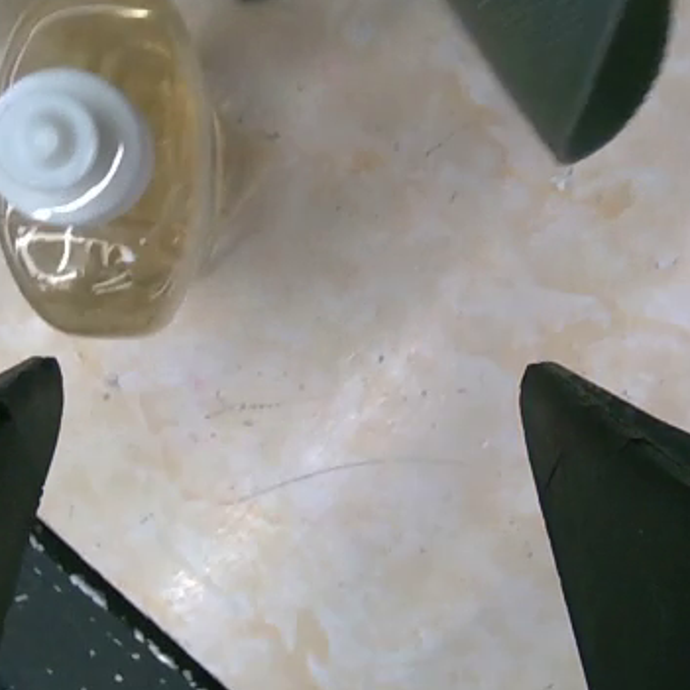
How far does the hand need to go straight ahead to be even with the amber bottle seen at [103, 183], in inches?
0.9 inches
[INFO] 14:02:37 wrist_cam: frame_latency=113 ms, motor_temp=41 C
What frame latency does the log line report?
The log line reports a frame latency of 113 ms.
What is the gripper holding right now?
Nothing, it's empty.
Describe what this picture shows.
A clear bottle of yellowish liquid with a white cap stands on a mottled beige surface, with dark gripper fingers at the sides, a dark green object at the top and a dark speckled item in the lower left corner.
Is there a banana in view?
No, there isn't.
